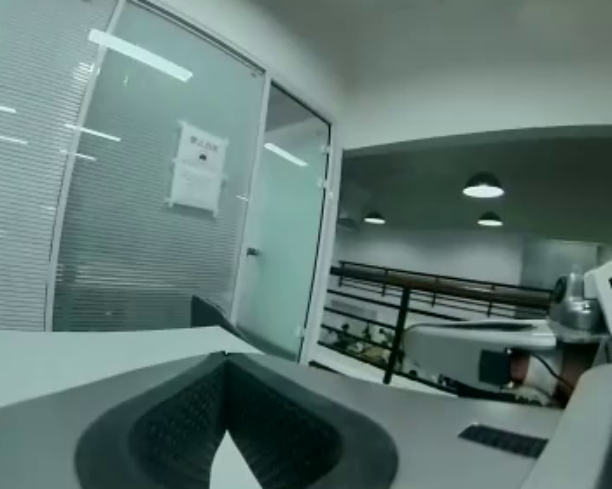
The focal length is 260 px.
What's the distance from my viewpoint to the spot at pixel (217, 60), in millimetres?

1523 millimetres

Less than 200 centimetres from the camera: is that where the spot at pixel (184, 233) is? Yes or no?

yes

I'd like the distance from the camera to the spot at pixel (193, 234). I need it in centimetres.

151.5 centimetres

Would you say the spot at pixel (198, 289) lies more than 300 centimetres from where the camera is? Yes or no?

no

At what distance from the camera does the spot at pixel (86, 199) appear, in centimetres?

98.1 centimetres

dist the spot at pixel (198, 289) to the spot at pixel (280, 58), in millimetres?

2065 millimetres

